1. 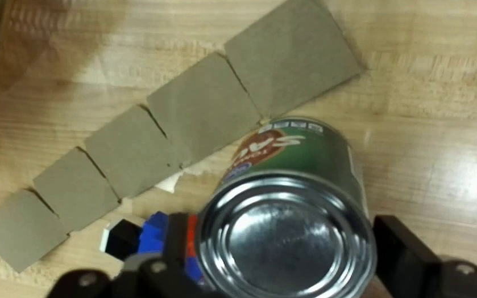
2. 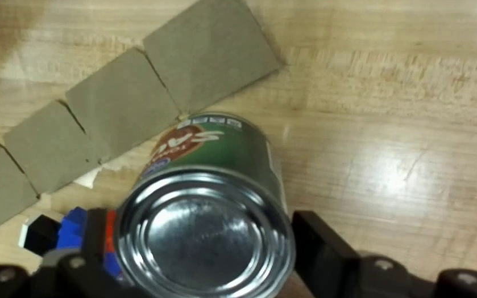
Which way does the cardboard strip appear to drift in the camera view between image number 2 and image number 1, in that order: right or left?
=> right
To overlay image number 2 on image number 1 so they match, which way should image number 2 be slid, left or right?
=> right
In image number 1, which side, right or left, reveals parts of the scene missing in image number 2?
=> left
